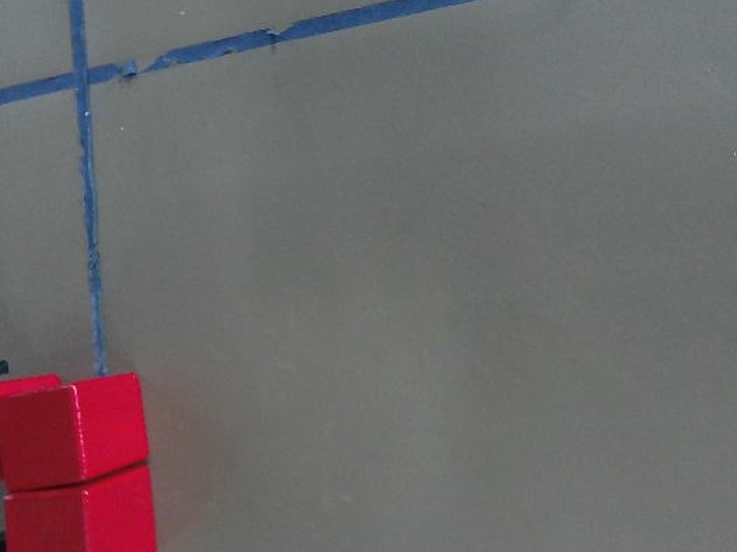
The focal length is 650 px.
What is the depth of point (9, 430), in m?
0.325
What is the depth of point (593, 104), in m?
0.325
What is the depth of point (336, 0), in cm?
35.8
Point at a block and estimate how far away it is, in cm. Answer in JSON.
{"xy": [76, 433], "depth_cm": 32.3}
